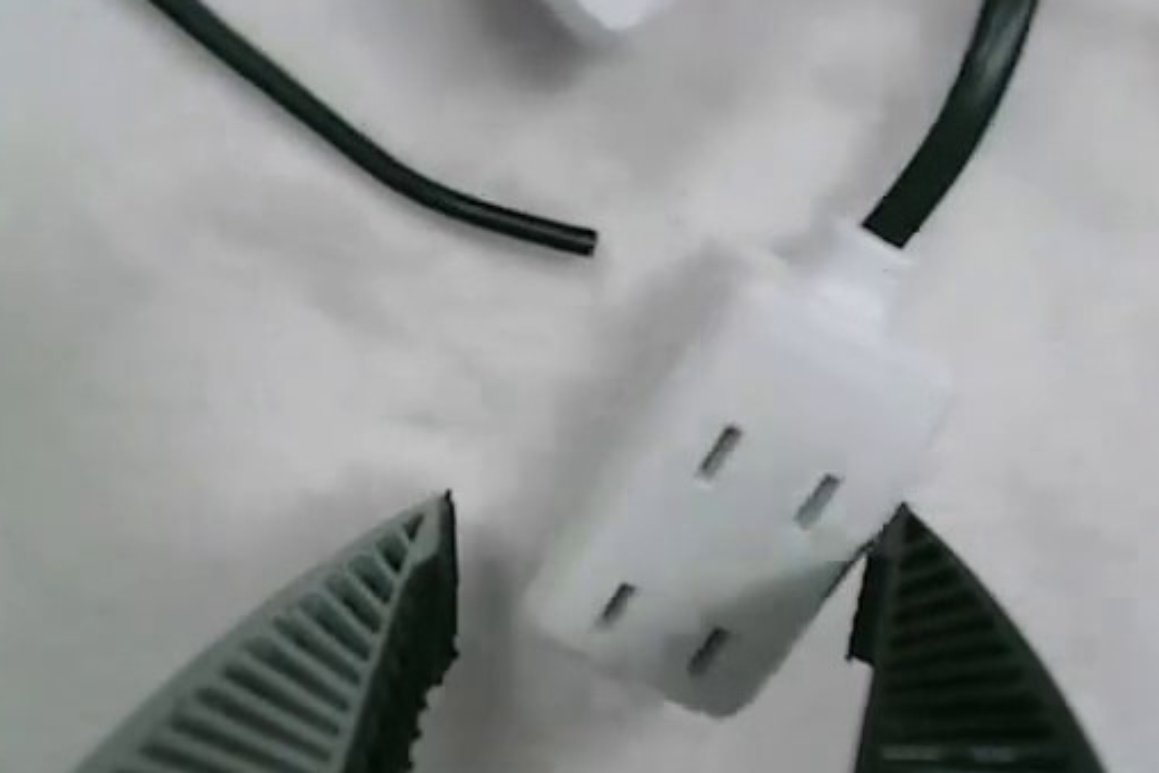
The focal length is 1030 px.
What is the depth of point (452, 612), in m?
0.126
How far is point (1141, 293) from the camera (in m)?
0.117
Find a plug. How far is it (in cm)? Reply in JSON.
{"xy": [774, 454], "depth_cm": 11.7}
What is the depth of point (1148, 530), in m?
0.128
